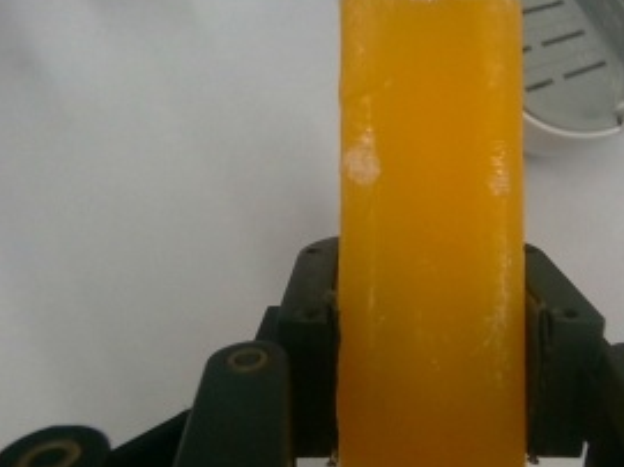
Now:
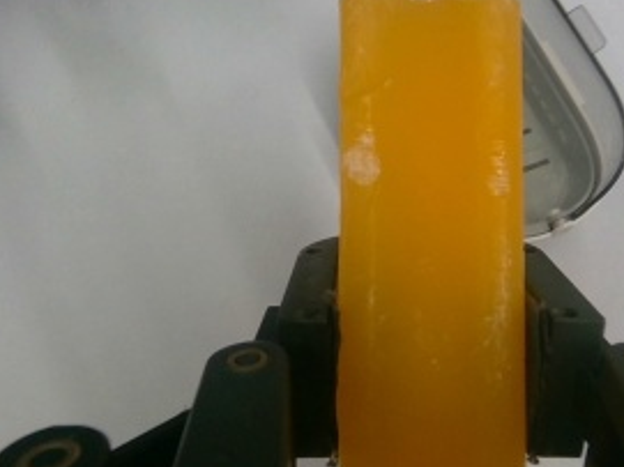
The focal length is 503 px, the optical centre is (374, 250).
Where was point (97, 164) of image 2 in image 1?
[125, 98]
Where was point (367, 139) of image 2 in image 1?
moved
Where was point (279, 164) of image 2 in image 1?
[316, 89]
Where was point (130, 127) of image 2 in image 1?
[156, 59]
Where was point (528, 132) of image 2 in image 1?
[582, 36]
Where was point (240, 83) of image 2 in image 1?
[269, 8]
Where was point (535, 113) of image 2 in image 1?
[590, 18]
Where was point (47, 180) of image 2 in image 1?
[74, 117]
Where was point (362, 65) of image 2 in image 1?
moved
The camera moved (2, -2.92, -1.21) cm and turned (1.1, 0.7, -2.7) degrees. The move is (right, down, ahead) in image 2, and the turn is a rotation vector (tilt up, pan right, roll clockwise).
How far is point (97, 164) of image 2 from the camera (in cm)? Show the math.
Match in image 1: (125, 98)
Lens distortion: small
Corrected for the turn = (125, 98) rotated by (-1.1, -0.7, 2.7) degrees = (126, 96)
Shift in y = 96 - 164 = -68 px
Pixels from centre = 96 - 250 = -154 px
Depth = (focal length · move down - pixels from centre · move ahead) / shift = (503 · (-2.92) - (-154) · (-1.21)) / (-68) = (-1468.76 - 186.34) / (-68) = -1655.1 / (-68) = 24.3 cm
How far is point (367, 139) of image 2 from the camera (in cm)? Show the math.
Match in image 1: it moved, so can't triangulate
Estimated depth ≈ 8.0 cm
